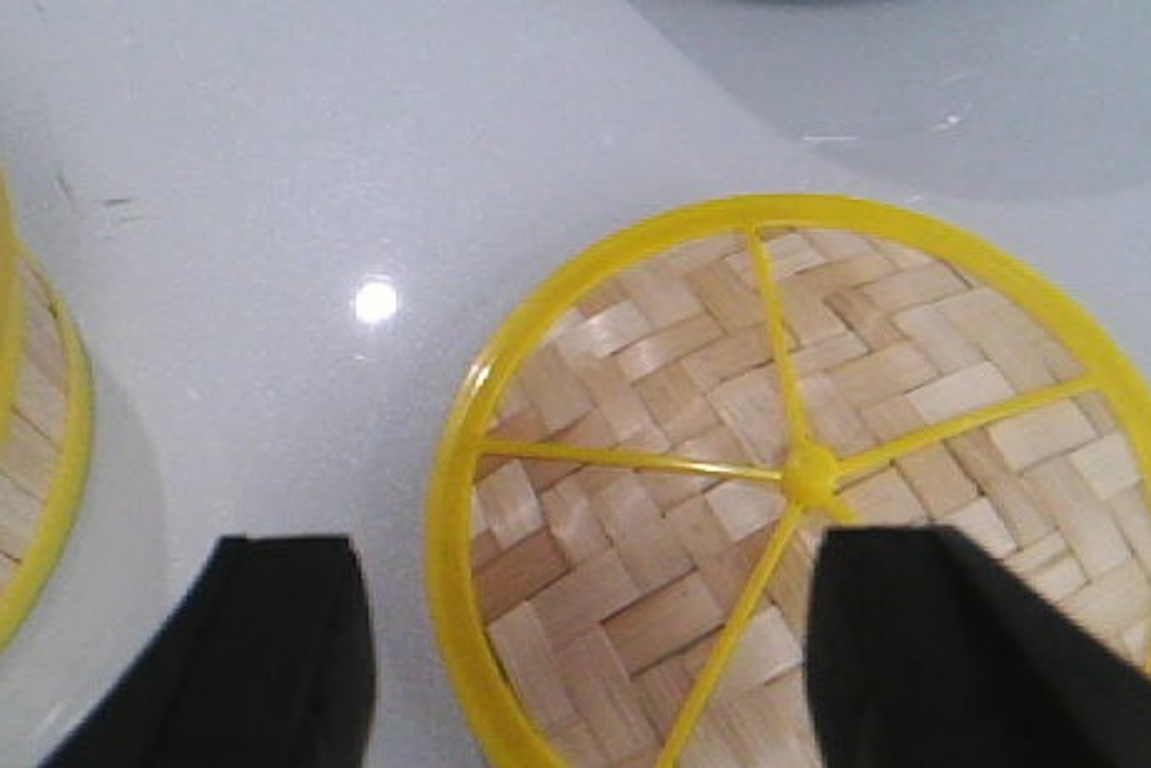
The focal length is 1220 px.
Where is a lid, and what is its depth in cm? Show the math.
Position in the image: (746, 375)
Endpoints: (482, 742), (1097, 331)
Apparent size = √((1097 − 482)² + (742 − 331)²) = 740 px
Physical size ≈ 22.1 cm
Distance from the camera = focal length × physical size / apparent size = 1220 × 22.1 / 740 = 36.4 cm
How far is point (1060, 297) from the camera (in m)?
0.387
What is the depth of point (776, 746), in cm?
31.8
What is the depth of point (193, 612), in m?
0.092
